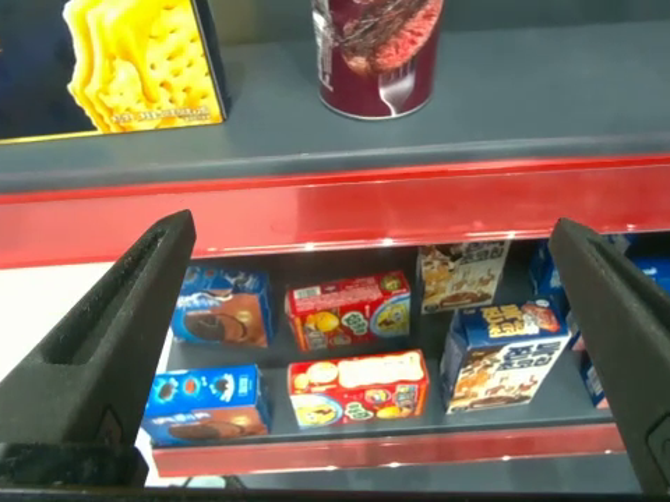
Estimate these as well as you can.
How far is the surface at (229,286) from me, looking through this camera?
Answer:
55.8 cm
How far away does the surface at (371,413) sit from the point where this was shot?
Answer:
51.7 cm
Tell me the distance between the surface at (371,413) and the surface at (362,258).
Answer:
19.8 cm
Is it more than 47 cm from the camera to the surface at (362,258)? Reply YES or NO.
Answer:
YES
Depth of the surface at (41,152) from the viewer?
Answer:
24.4 cm
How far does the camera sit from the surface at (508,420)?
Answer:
53.0 cm
